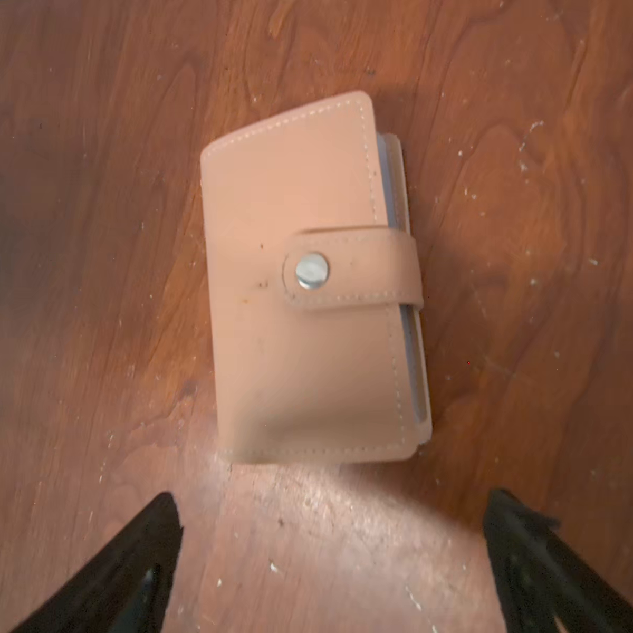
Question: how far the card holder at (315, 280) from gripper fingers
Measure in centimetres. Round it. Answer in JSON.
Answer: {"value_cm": 6}

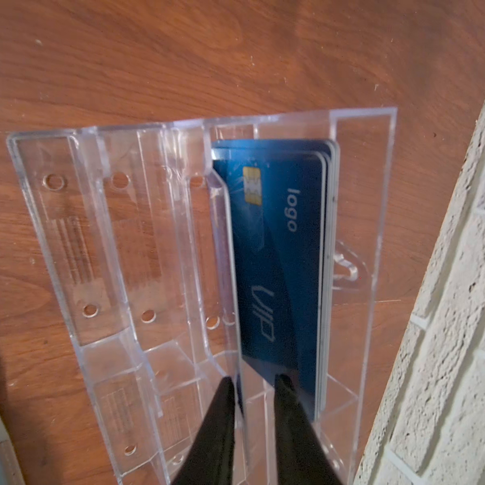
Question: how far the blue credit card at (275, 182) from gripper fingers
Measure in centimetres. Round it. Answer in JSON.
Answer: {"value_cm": 7}

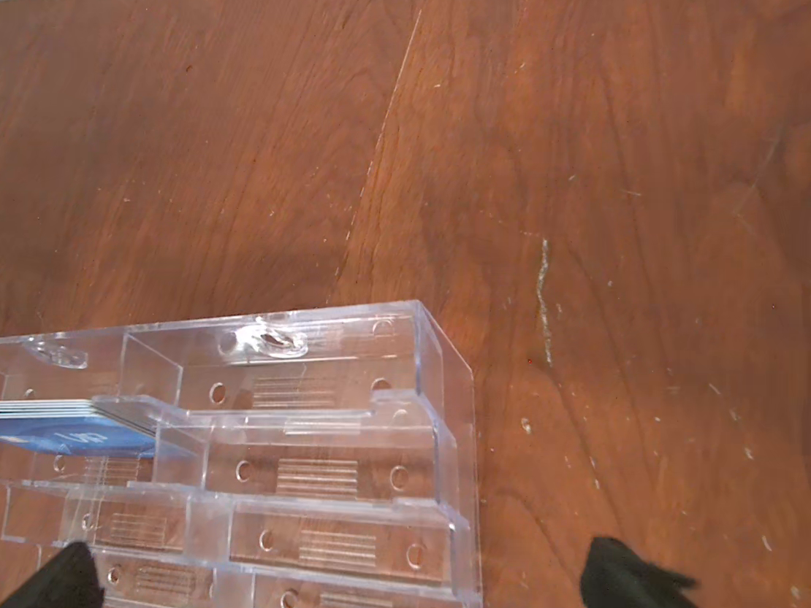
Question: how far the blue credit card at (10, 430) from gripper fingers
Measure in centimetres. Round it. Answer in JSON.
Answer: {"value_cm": 17}

